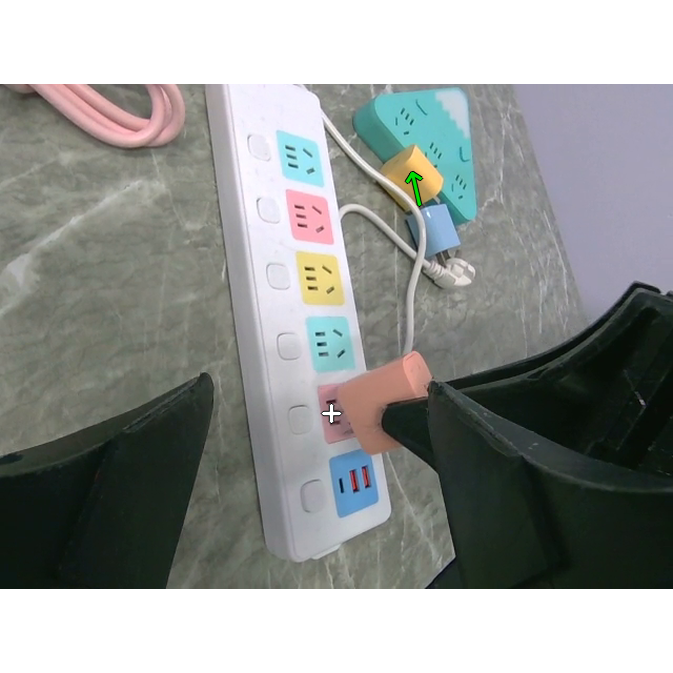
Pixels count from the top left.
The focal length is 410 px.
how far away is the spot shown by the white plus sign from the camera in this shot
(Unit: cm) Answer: 24.5
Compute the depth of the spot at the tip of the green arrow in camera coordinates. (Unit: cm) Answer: 34.8
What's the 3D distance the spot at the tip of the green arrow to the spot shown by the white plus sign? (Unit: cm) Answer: 22.2
